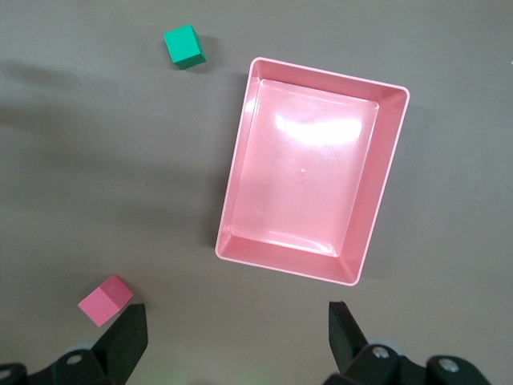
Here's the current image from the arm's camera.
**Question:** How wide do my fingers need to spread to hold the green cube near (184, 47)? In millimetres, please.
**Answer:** 52 millimeters.

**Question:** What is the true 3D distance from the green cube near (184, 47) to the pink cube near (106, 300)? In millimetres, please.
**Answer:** 478 millimeters.

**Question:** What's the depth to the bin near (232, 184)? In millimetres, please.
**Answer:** 523 millimeters.

